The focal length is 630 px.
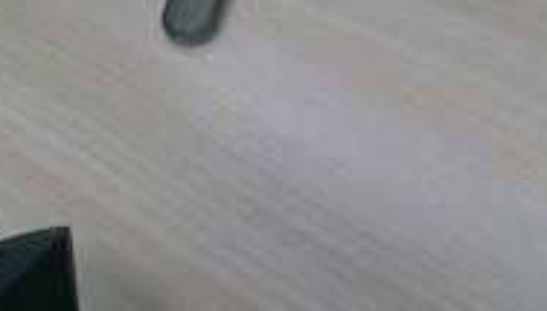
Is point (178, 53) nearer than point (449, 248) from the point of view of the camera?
No

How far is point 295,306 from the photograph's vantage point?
102 mm

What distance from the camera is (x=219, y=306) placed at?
10.3 centimetres

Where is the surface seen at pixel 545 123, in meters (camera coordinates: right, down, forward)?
(0.052, -0.006, 0.117)

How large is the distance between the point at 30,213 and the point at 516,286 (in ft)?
0.279

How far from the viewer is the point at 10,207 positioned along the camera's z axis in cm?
11.5

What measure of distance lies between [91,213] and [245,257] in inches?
1.14

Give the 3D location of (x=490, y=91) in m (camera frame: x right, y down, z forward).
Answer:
(0.042, -0.012, 0.122)

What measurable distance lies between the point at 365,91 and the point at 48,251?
6.9cm

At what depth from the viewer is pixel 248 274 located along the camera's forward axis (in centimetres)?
10.6

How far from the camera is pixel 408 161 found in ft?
0.377

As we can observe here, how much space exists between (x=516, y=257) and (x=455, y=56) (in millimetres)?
44

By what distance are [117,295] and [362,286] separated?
0.041 m

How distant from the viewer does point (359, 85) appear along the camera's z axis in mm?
124

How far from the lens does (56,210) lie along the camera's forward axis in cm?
11.4

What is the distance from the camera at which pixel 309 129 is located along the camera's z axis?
12.0 cm

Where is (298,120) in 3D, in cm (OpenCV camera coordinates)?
(0.5, -0.6, 12.1)

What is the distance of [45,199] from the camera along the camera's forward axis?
0.115 metres

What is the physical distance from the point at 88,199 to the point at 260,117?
0.035 metres

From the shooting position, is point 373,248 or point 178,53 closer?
point 373,248

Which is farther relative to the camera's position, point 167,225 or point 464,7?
point 464,7
